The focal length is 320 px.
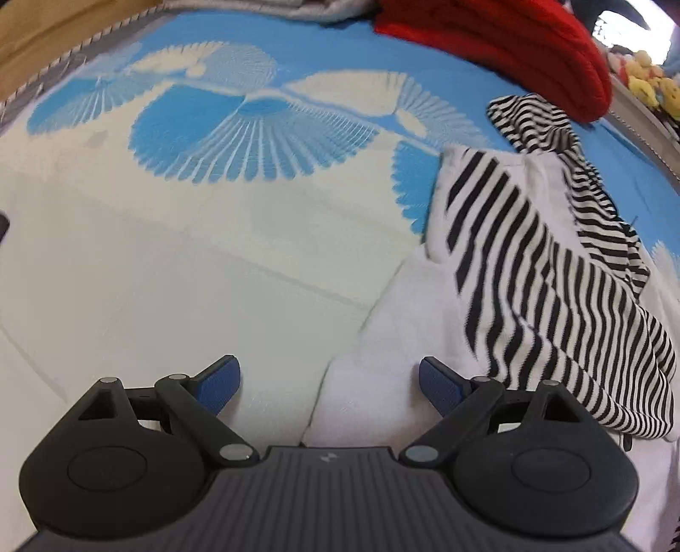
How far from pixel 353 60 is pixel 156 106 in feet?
0.974

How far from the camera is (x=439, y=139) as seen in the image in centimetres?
29.8

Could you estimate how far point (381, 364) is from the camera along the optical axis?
0.161 meters

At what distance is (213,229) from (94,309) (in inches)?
3.52

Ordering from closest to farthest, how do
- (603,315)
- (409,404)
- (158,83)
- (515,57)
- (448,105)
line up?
(409,404) → (603,315) → (158,83) → (448,105) → (515,57)

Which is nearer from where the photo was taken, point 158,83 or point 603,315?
point 603,315

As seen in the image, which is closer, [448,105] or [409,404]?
[409,404]

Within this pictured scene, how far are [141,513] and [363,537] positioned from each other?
3.8cm

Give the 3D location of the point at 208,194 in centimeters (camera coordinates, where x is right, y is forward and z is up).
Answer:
(-8.7, 20.2, 6.2)

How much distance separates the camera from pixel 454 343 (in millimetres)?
165

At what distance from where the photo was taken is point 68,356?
123 millimetres

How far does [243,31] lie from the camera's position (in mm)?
432

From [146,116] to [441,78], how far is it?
442 millimetres

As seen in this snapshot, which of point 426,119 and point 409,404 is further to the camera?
point 426,119

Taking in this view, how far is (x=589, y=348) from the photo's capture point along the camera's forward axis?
0.176 metres

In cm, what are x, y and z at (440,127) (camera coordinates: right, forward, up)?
(11.8, 31.4, 17.6)

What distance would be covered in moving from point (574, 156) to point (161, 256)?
44.3cm

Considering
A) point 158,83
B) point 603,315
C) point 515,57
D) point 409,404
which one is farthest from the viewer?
point 515,57

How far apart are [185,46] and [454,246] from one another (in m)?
0.515

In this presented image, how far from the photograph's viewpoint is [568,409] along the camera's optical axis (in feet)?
0.230

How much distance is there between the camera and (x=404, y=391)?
5.98 inches

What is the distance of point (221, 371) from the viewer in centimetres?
12.0

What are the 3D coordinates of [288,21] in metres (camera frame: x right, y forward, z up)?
(-0.097, 0.490, 0.549)
